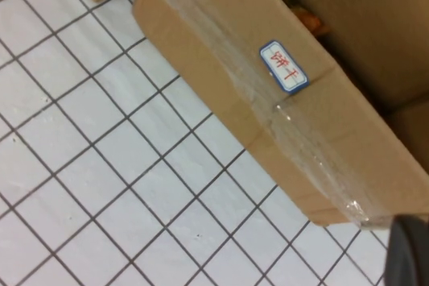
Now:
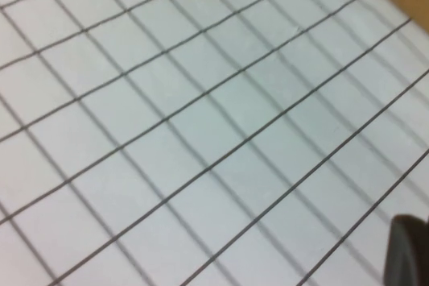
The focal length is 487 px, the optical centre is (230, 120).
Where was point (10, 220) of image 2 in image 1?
out of view
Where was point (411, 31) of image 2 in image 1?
[177, 91]
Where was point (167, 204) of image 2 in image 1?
out of view
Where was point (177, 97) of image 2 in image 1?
out of view
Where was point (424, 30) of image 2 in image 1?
[193, 87]
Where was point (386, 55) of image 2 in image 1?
[143, 123]
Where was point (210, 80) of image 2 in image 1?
out of view
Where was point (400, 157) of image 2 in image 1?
[133, 238]
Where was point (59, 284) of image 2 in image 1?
out of view
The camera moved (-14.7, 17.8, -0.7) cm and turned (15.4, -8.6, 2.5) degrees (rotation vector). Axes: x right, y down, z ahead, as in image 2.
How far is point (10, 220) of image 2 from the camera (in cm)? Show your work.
Match in image 1: out of view, so can't triangulate
Depth by eye ~ 28.9 cm
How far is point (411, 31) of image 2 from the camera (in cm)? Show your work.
Match in image 1: (177, 91)
Lens distortion: small
With the camera's turn undone = (177, 91) rotated by (-15.4, 8.6, -2.5) degrees = (252, 224)
Disparity in y = 224 - 31 = 193 px
Pixels from centre = 224 - 120 = 104 px
Depth = (focal length * move down - pixels from centre * move ahead) / disparity = (487 * 17.8 - 104 * (-0.7)) / 193 = (8668.6 - (-72.8)) / 193 = 8741.4 / 193 = 45.3 cm
